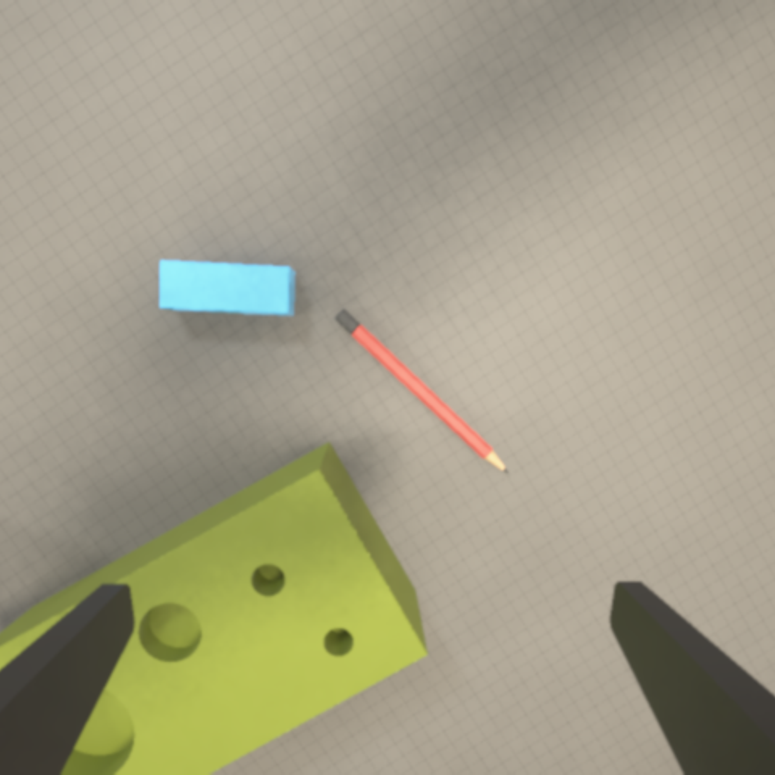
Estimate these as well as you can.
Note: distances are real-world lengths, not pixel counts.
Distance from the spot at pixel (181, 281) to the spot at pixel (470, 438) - 6.7 inches
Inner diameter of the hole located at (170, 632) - 1.1 inches
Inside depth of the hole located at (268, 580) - 0.6 inches
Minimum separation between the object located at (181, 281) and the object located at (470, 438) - 0.9 inches
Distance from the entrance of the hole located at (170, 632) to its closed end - 0.4 inches
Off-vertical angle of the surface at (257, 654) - 90 degrees
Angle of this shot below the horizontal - 84 degrees
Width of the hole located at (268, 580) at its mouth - 0.6 inches
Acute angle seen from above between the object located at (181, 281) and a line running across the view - 3 degrees
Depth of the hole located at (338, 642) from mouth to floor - 0.7 inches
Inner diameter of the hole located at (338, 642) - 0.5 inches
